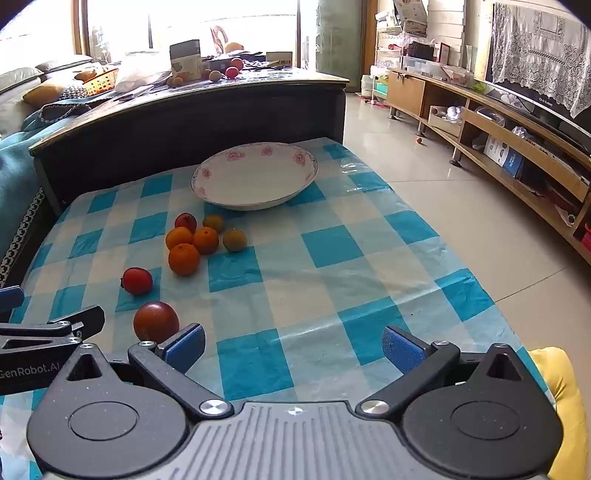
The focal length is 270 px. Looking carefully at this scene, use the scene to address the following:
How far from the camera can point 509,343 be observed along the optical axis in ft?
0.649

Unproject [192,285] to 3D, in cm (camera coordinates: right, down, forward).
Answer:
(-10.7, 2.6, 27.0)

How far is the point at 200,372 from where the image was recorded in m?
0.205

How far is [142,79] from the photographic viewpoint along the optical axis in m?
0.753

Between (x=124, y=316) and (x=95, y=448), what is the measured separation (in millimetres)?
250

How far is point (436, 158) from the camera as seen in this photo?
120.1 cm

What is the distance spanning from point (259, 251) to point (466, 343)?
0.234m

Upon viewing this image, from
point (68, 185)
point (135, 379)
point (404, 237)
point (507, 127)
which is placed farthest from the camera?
point (507, 127)

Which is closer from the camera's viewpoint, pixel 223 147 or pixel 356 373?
pixel 356 373

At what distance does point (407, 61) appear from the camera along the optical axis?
4.258 feet

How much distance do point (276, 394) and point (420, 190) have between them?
3.219 feet

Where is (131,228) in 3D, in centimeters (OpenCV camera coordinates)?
(-23.5, -4.8, 34.0)

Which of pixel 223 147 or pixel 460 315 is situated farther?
pixel 223 147

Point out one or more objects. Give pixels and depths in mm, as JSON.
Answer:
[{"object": "blue-and-white checked cloth", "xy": [332, 247], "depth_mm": 300}, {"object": "greenish fruit", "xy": [235, 240], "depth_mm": 294}, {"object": "tabletop", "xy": [332, 281], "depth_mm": 267}, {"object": "plate", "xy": [255, 177], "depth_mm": 396}]

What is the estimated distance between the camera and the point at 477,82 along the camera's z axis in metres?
1.088

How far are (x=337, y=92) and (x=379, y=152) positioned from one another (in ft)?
2.974

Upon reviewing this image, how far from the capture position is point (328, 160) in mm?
444

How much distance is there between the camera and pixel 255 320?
0.240m
